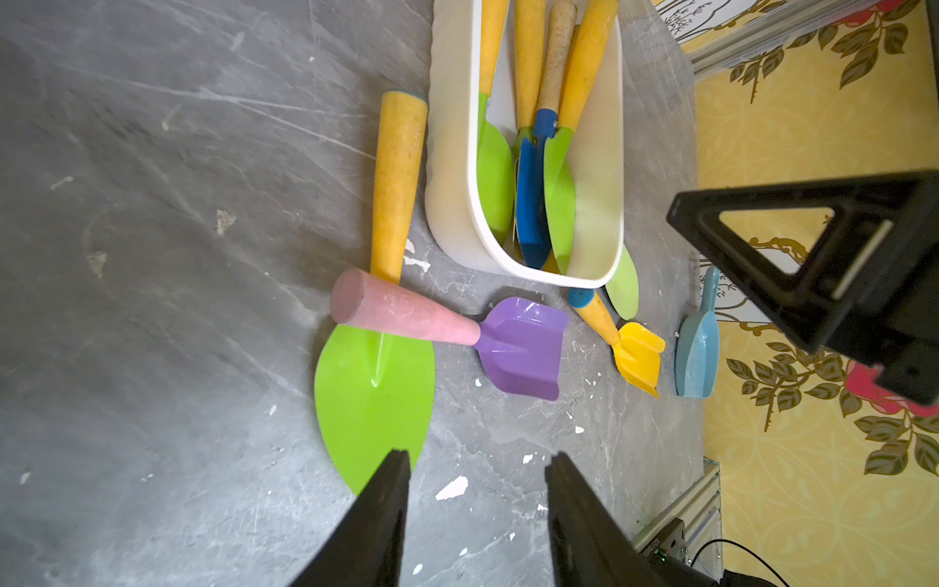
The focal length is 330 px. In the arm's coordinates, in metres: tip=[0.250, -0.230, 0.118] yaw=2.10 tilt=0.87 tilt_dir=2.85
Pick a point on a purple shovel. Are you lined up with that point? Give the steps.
Purple shovel: at (524, 345)
Spot straight below the gripper: (337, 396)
Error right in the picture ≈ 0.151 m
Error up in the picture ≈ 0.016 m
Picture right, in the arm's axes = (cos(yaw), sin(yaw)) = (cos(2.10), sin(2.10)) = (-0.505, 0.863)
Picture up, in the arm's axes = (-sin(yaw), cos(yaw)) = (-0.863, -0.505)
Move = error right × picture right + error up × picture up = 0.151 × (-0.505, 0.863) + 0.016 × (-0.863, -0.505) = (-0.090, 0.122) m
Goal = tip + move = (0.250, -0.230) + (-0.090, 0.122) = (0.160, -0.108) m
Distance to move = √((-0.090)² + 0.122²) = 0.152 m
Lined up (within 0.02 m)? 0.152 ≥ 0.02, so no
